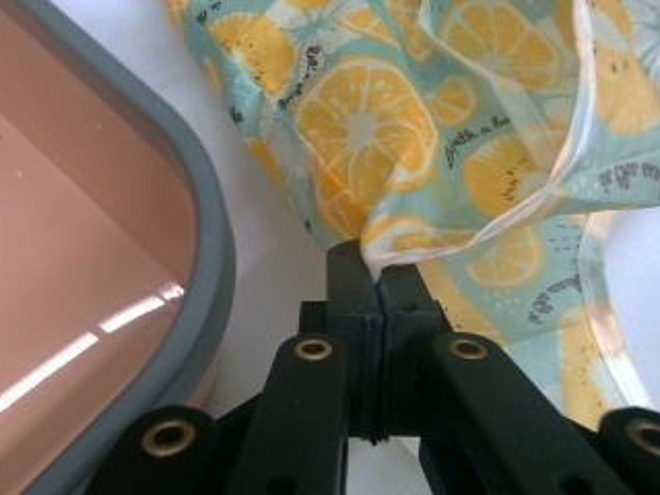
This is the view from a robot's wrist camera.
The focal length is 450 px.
Camera-to-fabric seen at [382, 114] range?
5.2 inches.
Camera-to-surface at [300, 27] range?
6.1 inches.
Camera-to-surface at [273, 201] range?
7.0 inches.
Camera-to-surface at [176, 83] range?
7.6 inches.
Camera-to-surface at [244, 166] range?
7.1 inches.
